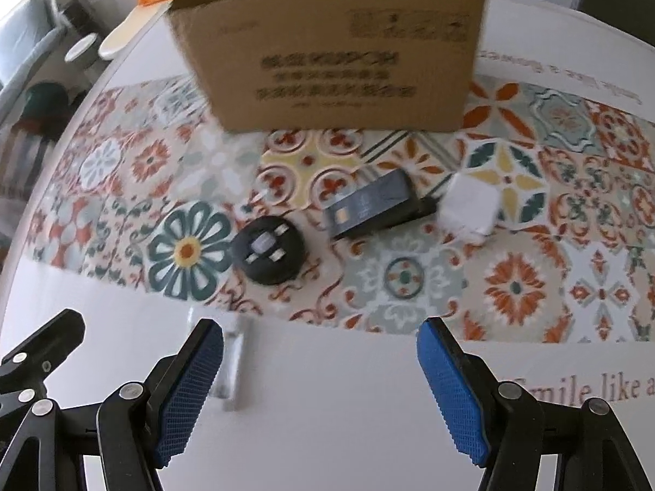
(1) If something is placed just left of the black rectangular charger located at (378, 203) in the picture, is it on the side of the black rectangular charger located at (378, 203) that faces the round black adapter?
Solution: yes
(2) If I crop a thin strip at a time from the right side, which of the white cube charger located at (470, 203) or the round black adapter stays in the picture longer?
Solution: the round black adapter
